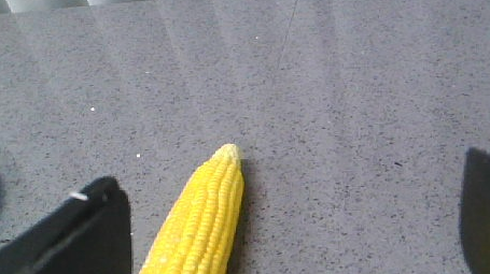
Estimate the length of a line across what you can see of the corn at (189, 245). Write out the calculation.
Real size ≈ 4.7 cm
Opposite edges: (157, 234), (228, 258)
Apparent size = √((228 - 157)² + (258 - 234)²) = 75 px
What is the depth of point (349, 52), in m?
0.571
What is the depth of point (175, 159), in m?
0.468
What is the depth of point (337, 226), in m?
0.377
